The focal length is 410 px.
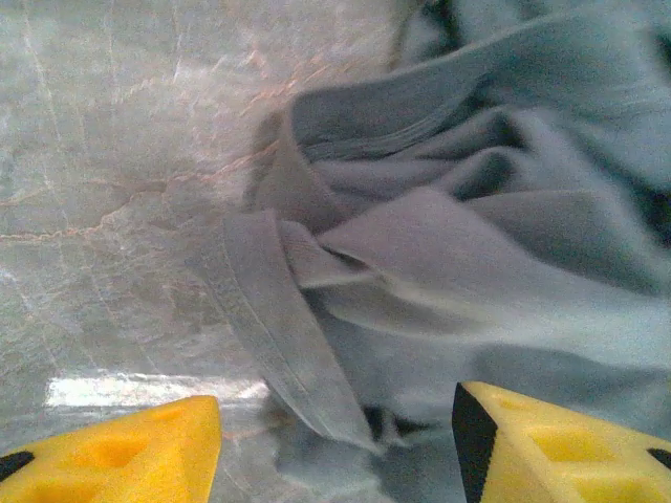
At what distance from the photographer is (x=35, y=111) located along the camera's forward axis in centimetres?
13.4

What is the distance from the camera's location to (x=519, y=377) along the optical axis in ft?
0.43

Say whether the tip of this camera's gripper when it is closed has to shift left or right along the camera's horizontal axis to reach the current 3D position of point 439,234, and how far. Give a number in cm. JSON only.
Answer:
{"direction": "right", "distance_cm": 2.6}

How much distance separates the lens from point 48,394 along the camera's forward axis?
14.7 cm

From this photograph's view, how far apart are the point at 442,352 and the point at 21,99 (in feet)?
0.52

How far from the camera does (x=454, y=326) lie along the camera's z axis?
108 mm

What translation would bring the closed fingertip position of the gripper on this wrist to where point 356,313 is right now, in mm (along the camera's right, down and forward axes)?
(7, -16, 29)

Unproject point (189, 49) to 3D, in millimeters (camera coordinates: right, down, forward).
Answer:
(-51, -73, 148)

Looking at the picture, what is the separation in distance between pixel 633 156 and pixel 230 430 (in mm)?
181

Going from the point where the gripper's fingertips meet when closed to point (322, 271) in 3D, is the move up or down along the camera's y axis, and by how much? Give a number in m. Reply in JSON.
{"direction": "up", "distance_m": 0.029}

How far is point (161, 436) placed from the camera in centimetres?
7.0

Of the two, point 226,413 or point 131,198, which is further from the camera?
point 226,413

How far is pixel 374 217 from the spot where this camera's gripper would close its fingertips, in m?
0.05

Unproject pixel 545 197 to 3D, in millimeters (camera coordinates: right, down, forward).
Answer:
(57, -15, 109)

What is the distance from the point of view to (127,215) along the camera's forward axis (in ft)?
0.48

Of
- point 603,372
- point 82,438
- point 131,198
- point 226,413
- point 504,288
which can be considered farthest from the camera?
point 226,413

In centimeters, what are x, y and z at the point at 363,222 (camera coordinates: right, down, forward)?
(0.9, -0.8, 11.2)

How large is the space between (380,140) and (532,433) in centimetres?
11.6

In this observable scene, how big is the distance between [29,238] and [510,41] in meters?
0.17

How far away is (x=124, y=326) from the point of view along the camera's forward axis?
15.2 cm

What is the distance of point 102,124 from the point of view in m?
0.14

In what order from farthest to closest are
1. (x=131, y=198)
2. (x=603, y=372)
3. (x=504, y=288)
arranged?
1. (x=131, y=198)
2. (x=603, y=372)
3. (x=504, y=288)

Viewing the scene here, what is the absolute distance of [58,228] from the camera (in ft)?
0.46

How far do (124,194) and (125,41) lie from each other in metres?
0.05

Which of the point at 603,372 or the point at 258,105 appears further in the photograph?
the point at 258,105

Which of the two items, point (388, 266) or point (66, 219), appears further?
point (66, 219)

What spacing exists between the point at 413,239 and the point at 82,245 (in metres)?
0.12
